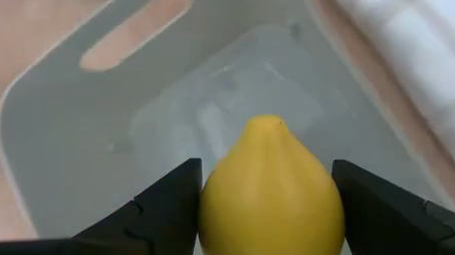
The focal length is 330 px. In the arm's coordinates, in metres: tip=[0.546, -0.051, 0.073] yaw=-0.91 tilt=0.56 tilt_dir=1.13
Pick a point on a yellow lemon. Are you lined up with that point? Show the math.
Yellow lemon: at (268, 200)
Spot straight below the gripper: (272, 177)
Error right in the picture ≈ 0.004 m
Error up in the picture ≈ -0.004 m
Picture right, in the arm's axes = (cos(yaw), sin(yaw)) = (cos(-0.91), sin(-0.91)) = (0.614, -0.790)
Picture up, in the arm's axes = (-sin(yaw), cos(yaw)) = (0.790, 0.614)
Move = error right × picture right + error up × picture up = 0.004 × (0.614, -0.790) + (-0.004) × (0.790, 0.614) = (-0.001, -0.006) m
Target = tip + move = (0.546, -0.051) + (-0.001, -0.006) = (0.545, -0.057) m
Distance to move = √((-0.001)² + (-0.006)²) = 0.006 m
Lined up (within 0.02 m)? 0.006 < 0.02, so yes
